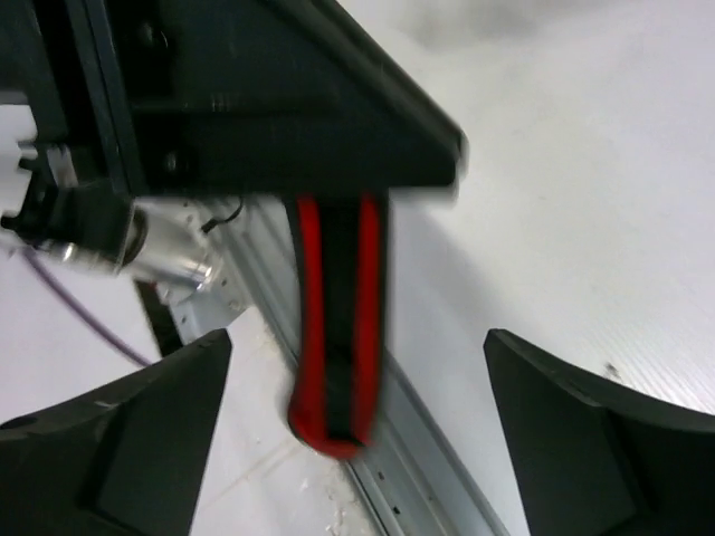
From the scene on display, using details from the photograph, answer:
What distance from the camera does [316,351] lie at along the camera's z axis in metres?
0.153

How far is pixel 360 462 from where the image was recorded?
33.8 cm

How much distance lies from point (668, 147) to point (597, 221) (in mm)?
66

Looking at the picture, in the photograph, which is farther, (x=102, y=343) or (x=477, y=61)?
(x=102, y=343)

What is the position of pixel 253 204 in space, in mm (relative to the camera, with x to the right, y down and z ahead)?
(-118, -71, 474)

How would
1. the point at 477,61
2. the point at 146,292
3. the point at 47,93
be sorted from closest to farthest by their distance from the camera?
the point at 47,93
the point at 477,61
the point at 146,292

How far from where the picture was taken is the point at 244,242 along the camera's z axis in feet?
1.532

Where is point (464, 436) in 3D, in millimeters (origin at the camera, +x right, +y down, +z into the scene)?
(70, 115, 304)

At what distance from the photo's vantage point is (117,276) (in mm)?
517

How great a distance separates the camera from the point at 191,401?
0.115 meters

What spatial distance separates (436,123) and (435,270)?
24.2cm

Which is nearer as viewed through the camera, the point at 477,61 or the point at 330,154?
the point at 330,154

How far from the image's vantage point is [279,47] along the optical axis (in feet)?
0.343

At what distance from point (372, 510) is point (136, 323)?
1.062 ft

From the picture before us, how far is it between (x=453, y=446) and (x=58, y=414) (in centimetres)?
27.3

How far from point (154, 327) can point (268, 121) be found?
0.422 meters

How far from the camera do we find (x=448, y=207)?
1.162 feet

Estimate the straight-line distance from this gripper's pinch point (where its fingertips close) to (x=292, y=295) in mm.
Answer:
277

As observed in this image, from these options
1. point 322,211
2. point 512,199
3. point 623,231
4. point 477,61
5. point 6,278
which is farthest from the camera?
point 6,278

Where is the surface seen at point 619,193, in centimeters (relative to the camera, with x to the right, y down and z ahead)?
(17.6, -5.3, 29.9)

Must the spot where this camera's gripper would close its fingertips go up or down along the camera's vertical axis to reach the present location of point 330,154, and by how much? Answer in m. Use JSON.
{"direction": "up", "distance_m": 0.053}

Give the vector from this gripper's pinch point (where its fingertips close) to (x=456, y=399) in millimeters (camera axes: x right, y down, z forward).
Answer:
(69, 68, 165)

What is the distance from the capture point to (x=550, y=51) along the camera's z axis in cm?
34.9

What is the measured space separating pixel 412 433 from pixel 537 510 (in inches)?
8.84

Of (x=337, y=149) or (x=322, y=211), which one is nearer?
(x=337, y=149)

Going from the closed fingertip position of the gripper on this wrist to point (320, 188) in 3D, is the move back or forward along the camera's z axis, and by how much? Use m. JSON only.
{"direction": "back", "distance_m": 0.031}

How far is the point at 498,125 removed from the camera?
0.352 m
